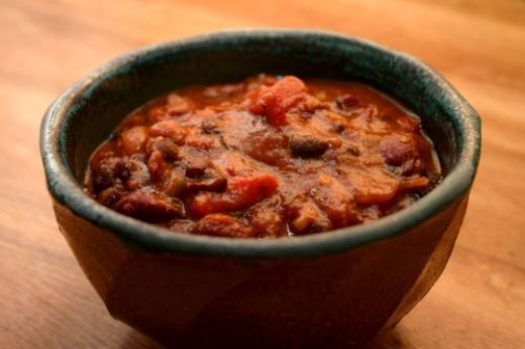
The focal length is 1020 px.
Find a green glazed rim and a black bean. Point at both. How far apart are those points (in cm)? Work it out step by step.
Green glazed rim: at (258, 247), depth: about 25.6 cm
Black bean: at (308, 145), depth: about 31.6 cm
Difference across the image: about 3.1 cm
Depth difference = 31.6 - 25.6 = 6.0 cm
Distance = sqrt(difference across the image^2 + depth difference^2) = sqrt(3.1^2 + 6.0^2) = 6.8 cm
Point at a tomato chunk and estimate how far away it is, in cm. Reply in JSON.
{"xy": [234, 195], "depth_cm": 30.1}
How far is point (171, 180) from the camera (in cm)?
31.3
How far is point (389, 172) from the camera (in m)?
0.317
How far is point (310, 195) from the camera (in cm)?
30.3
